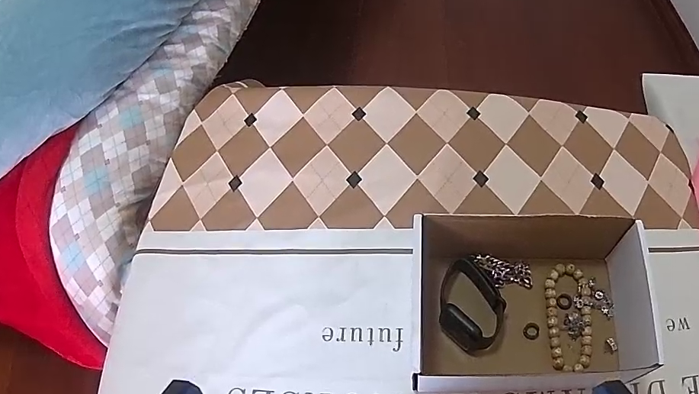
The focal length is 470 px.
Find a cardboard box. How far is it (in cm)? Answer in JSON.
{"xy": [608, 247], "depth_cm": 38.0}
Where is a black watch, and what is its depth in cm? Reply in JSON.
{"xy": [460, 327], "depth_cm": 34.8}
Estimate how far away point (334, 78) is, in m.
1.137
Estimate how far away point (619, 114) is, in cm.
47.5
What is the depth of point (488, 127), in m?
0.471
